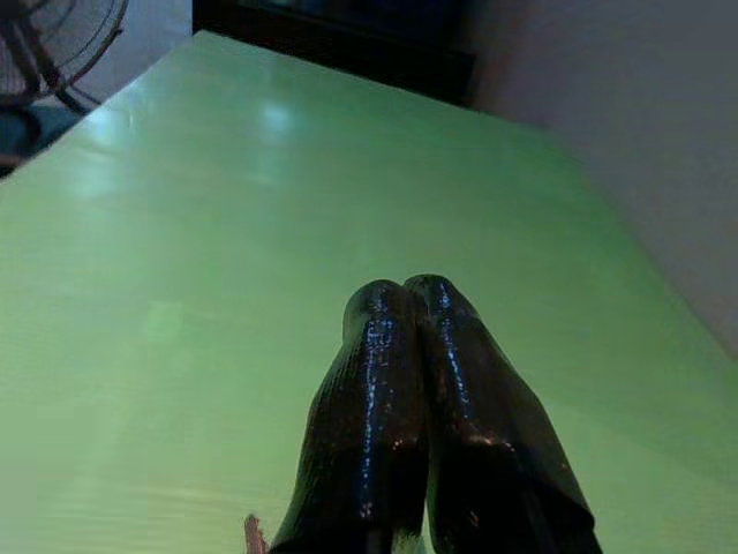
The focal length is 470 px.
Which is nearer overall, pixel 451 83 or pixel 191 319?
pixel 191 319

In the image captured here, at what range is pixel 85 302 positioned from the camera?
0.186m

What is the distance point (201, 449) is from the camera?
0.507 ft

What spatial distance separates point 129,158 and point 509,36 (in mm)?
717

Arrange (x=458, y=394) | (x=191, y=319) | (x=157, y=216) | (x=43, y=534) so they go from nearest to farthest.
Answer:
(x=458, y=394)
(x=43, y=534)
(x=191, y=319)
(x=157, y=216)

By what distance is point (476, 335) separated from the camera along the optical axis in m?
0.072

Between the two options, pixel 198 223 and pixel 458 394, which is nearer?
pixel 458 394

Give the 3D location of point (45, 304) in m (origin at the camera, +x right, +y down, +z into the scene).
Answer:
(-0.125, 0.012, 0.180)

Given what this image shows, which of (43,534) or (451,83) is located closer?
(43,534)

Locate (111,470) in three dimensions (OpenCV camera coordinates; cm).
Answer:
(-7.9, 6.1, 14.2)

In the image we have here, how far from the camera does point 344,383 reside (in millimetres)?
65

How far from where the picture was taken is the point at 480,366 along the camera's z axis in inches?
2.58

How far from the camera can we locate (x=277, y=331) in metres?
0.201

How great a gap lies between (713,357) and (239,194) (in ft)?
1.007

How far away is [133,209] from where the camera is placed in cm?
23.9

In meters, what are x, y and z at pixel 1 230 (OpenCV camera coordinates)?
(-0.160, -0.018, 0.202)

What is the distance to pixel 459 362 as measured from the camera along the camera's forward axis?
6.6 cm

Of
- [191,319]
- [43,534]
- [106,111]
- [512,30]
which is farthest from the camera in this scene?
[512,30]

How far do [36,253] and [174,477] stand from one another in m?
0.120

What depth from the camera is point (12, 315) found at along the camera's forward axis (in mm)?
172

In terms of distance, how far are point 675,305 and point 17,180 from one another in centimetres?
40.2

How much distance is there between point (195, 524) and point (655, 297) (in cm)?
31.5

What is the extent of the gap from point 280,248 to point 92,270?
87 mm
